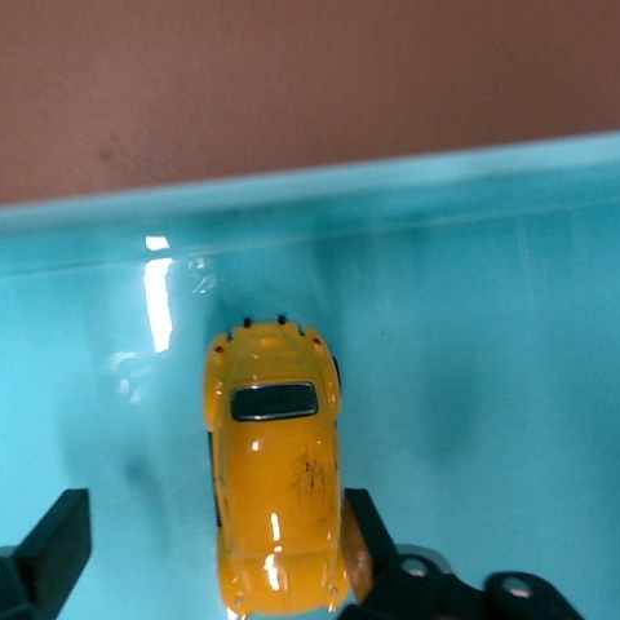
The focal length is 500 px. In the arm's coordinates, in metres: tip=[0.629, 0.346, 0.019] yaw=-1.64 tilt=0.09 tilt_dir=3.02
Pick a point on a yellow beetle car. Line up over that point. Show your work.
Yellow beetle car: at (277, 479)
Where the gripper would land: (216, 504)
Gap right in the picture ~ 0.019 m
Gap up in the picture ~ 0.021 m
Picture right, in the arm's axes = (cos(yaw), sin(yaw)) = (cos(-1.64), sin(-1.64)) = (-0.069, -0.998)
Picture up, in the arm's axes = (-sin(yaw), cos(yaw)) = (0.998, -0.069)
Move = gap right * picture right + gap up * picture up = 0.019 * (-0.069, -0.998) + 0.021 * (0.998, -0.069) = (0.020, -0.020) m
New position = tip + move = (0.629, 0.346) + (0.020, -0.020) = (0.649, 0.326) m
Length of the move = sqrt(0.020**2 + (-0.020)**2) = 0.028 m
Lined up before the move (within 0.02 m)? 0.028 >= 0.02, so no
